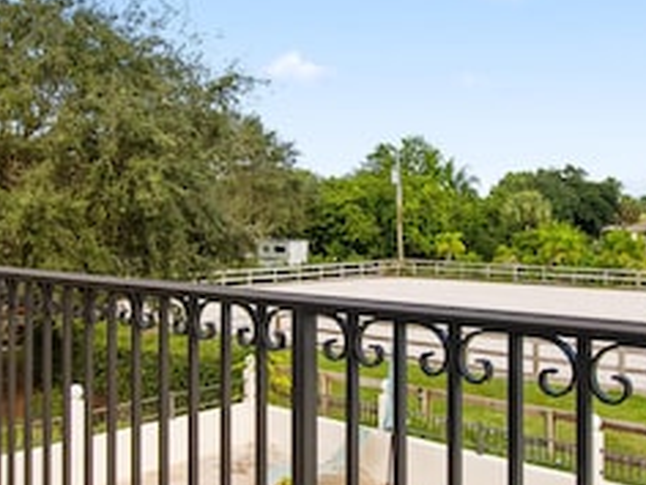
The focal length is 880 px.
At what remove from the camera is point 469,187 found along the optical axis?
3890cm

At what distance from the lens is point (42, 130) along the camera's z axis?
12.5m

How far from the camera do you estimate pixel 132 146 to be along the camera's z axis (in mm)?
12011

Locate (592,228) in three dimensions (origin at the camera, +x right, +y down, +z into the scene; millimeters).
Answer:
(12879, -705, 41583)

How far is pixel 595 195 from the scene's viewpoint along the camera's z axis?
4187 centimetres

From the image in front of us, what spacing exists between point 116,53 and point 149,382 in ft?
16.2

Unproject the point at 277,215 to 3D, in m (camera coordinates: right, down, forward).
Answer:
(-1.26, -0.80, 24.59)

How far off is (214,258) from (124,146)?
8.77 feet

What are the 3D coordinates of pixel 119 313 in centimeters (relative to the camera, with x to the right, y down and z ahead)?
(-50, 17, 217)

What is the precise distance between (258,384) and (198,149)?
1162cm

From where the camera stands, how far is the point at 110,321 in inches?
82.1

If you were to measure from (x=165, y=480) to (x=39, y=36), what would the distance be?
11.7m

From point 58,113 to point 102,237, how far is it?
182cm

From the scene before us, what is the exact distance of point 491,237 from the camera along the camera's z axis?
3298 centimetres

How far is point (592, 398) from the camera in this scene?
1149 millimetres

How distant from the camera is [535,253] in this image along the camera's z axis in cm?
2919

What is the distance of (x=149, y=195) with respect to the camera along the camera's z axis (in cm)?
1165
